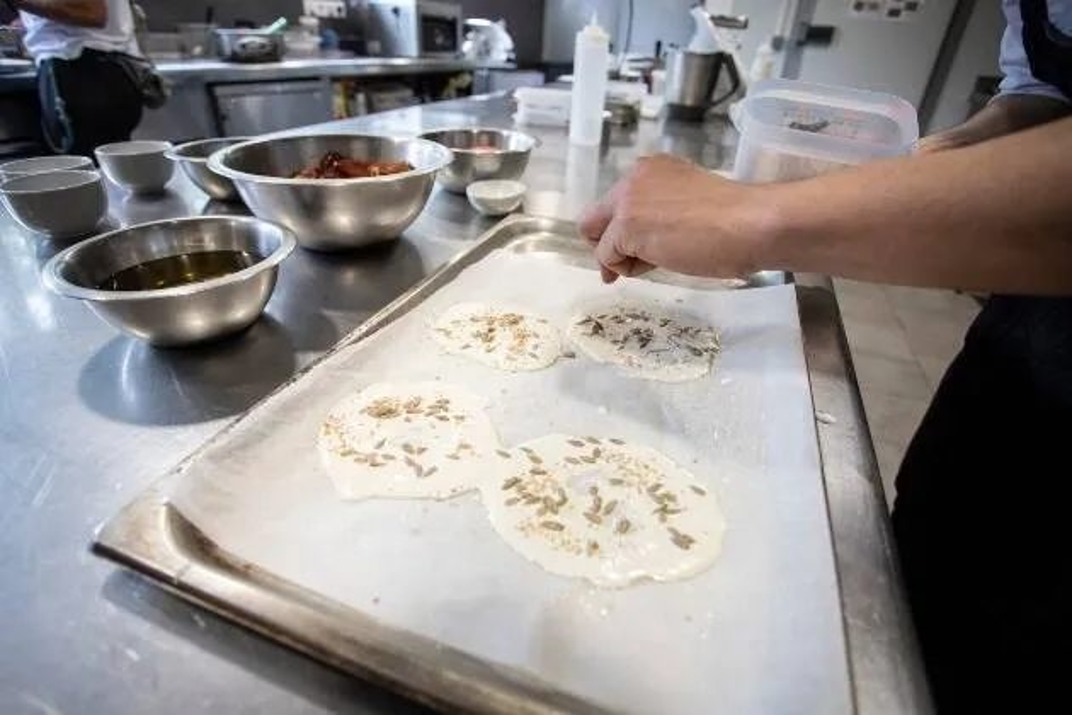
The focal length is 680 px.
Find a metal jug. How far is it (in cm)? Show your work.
Position in the image: (696, 82)
Edges: (667, 106), (730, 55)
Size in pixels = sqrt((730 - 667)^2 + (106 - 55)^2) = 81 px
Physical size ≈ 16.7 cm
Distance from the camera = focal length * physical size / size in pixels = 680 * 16.7 / 81 = 140.2 cm
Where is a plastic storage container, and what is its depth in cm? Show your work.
Position in the image: (817, 130)
Edges: (741, 137), (918, 121)
Size in pixels = sqrt((918 - 741)^2 + (137 - 121)^2) = 178 px
Physical size ≈ 16.9 cm
Distance from the camera = focal length * physical size / size in pixels = 680 * 16.9 / 178 = 64.6 cm
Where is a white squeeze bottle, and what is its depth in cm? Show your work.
Position in the image: (589, 84)
Edges: (584, 145), (594, 14)
Size in pixels = sqrt((594 - 584)^2 + (145 - 14)^2) = 131 px
Physical size ≈ 20.6 cm
Distance from the camera = focal length * physical size / size in pixels = 680 * 20.6 / 131 = 106.9 cm
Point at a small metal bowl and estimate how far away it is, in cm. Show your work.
Position in the image: (177, 300)
Edges: (48, 285), (278, 271)
Size in pixels = sqrt((278 - 48)^2 + (285 - 271)^2) = 230 px
Physical size ≈ 16.2 cm
Distance from the camera = focal length * physical size / size in pixels = 680 * 16.2 / 230 = 47.9 cm
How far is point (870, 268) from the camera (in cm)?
42.7
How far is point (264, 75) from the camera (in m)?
1.747
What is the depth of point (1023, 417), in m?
0.571
